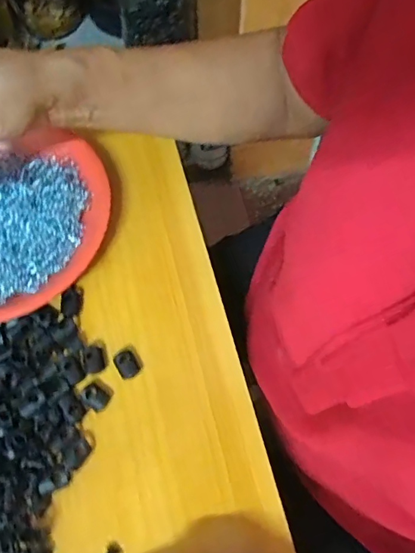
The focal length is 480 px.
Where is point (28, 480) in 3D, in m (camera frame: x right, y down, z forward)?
(-0.115, 0.130, 0.294)

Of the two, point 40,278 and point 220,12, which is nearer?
point 40,278

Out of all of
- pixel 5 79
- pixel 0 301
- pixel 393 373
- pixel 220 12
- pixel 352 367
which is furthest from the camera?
pixel 220 12

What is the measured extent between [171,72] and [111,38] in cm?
101.0

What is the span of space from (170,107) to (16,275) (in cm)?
17.0

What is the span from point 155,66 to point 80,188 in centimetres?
11.3

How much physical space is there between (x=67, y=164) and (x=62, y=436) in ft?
0.734

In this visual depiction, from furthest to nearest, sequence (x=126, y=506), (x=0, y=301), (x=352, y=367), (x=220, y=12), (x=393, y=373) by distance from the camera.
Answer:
(x=220, y=12) → (x=0, y=301) → (x=126, y=506) → (x=352, y=367) → (x=393, y=373)

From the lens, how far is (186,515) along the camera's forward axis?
0.302m

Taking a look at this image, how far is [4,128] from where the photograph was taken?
0.930 feet

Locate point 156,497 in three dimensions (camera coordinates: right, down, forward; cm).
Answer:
(-3.4, 14.5, 30.6)

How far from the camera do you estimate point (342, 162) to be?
0.801 ft

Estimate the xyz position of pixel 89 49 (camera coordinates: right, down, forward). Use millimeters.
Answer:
(-77, -147, 308)

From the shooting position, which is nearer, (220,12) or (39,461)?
(39,461)

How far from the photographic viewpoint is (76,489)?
1.003 ft

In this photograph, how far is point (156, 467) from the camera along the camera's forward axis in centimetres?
31.3

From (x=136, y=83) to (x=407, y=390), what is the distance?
260mm

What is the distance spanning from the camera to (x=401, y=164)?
8.51 inches

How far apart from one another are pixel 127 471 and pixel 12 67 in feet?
0.866

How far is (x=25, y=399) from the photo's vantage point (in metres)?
0.320

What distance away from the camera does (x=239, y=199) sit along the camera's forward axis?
1038mm

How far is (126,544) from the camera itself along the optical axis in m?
0.294

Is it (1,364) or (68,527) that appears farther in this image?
(1,364)
